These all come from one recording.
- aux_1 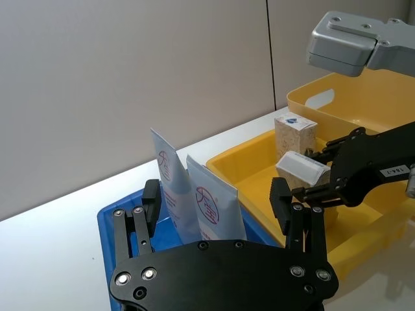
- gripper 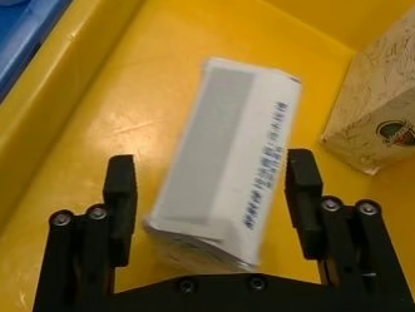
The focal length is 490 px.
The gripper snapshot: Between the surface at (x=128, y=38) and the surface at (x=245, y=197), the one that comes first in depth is the surface at (x=245, y=197).
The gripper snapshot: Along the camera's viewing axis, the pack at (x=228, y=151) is 6 inches out.
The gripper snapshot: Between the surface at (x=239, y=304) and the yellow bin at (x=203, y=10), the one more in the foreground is the surface at (x=239, y=304).
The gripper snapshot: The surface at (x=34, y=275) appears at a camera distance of 9 inches.
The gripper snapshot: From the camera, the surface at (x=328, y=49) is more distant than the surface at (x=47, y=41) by 4 inches.
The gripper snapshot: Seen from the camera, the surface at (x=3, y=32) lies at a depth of 9 inches.
